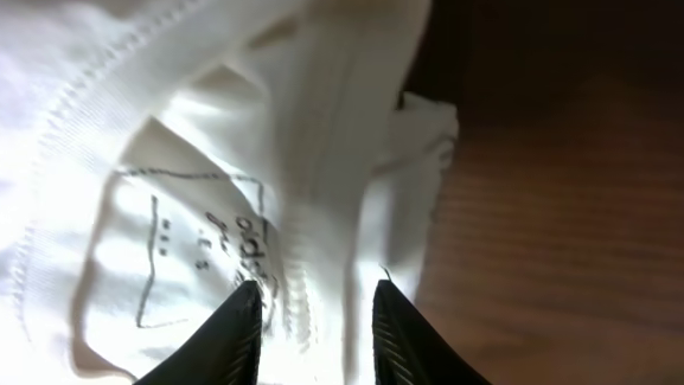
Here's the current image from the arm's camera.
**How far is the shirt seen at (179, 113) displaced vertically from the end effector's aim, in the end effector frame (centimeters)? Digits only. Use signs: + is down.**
-4.6

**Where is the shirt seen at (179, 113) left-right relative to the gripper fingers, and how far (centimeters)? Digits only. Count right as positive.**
-3.2

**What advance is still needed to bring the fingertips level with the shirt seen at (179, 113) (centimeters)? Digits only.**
1.4

